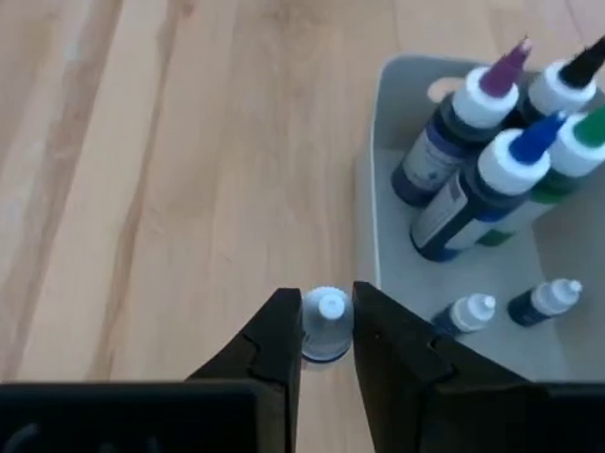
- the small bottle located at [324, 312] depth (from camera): 99 mm
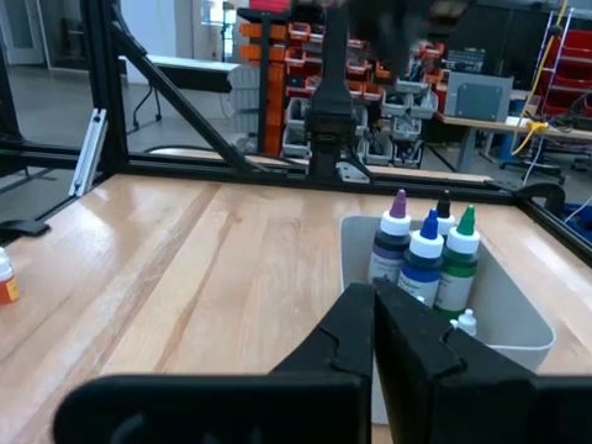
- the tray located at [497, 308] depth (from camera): 324 mm
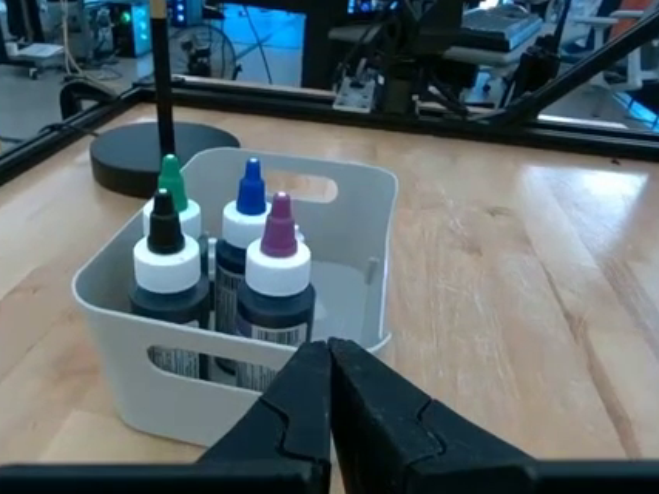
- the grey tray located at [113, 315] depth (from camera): 186 mm
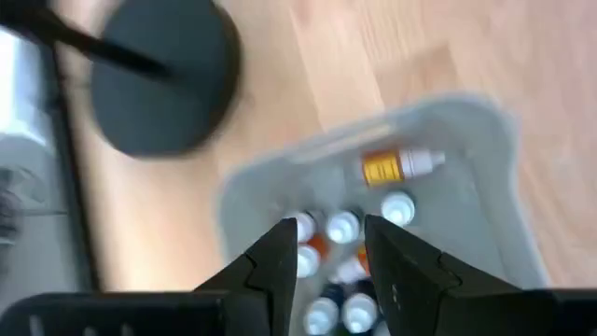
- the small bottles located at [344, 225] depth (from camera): 184 mm
